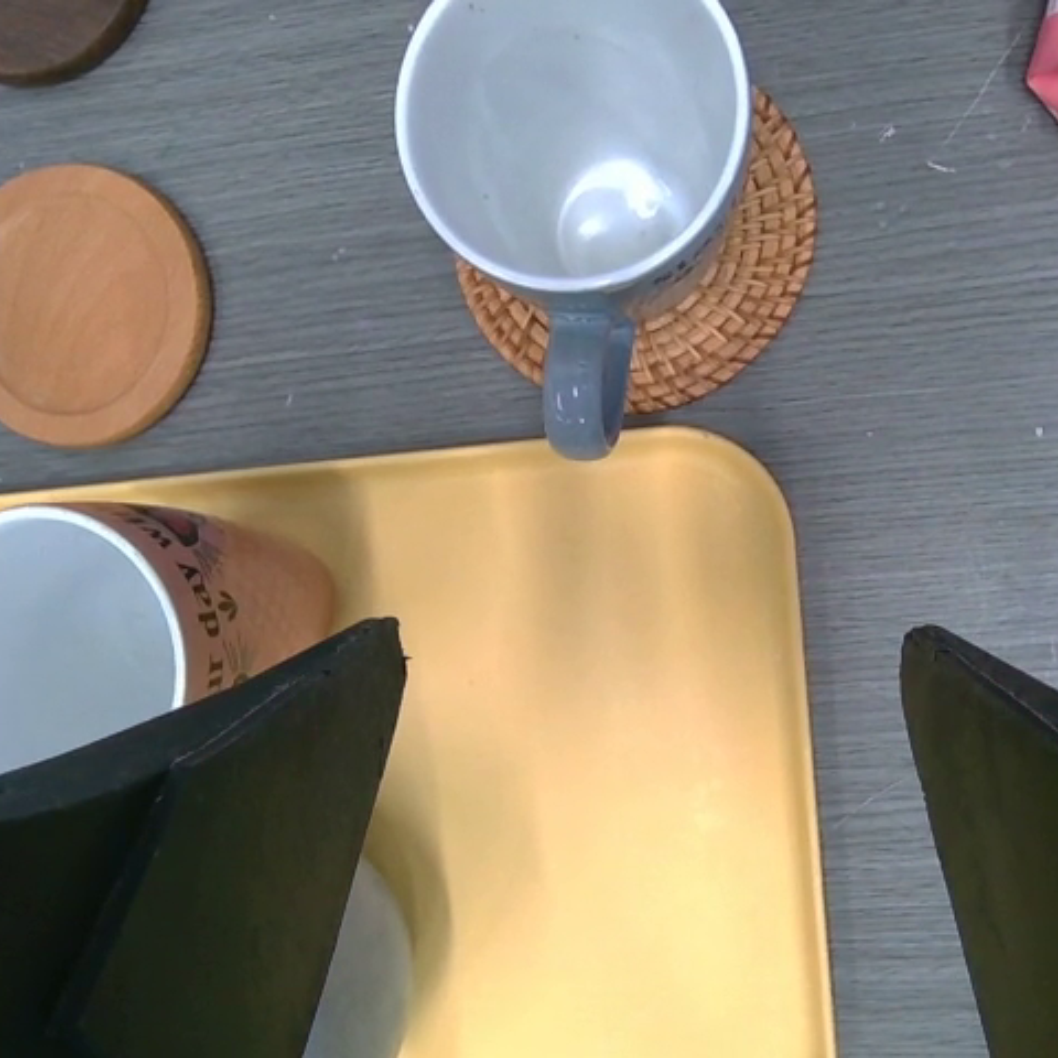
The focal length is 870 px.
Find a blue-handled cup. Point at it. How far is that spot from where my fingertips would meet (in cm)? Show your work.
Where the fingertips would meet: at (647, 642), depth ≈ 14.9 cm
Blue-handled cup: at (576, 131), depth ≈ 22.6 cm
Ahead = object depth - fingertip depth = 22.6 - 14.9 = 7.7 cm
Right of the fingertips ≈ -2.0 cm
Down from the fingertips ≈ -12.5 cm
Straight-line distance = sqrt(ahead^2 + right^2 + down^2) = sqrt(7.7^2 + (-2.0)^2 + (-12.5)^2) = 14.8 cm
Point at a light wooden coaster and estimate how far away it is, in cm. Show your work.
Pixel: (87, 270)
Edges: (89, 166), (89, 446)
Apparent size = 446 - 166 = 280 px
True size ≈ 8.8 cm
Distance = focal length * true size / apparent size = 870 * 8.8 / 280 = 27.3 cm
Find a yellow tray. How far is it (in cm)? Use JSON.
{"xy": [596, 836], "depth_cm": 26.5}
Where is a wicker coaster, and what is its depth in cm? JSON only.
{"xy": [688, 351], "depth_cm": 25.2}
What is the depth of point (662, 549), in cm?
25.9
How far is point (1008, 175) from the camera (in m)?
0.244
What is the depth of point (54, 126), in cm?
27.7
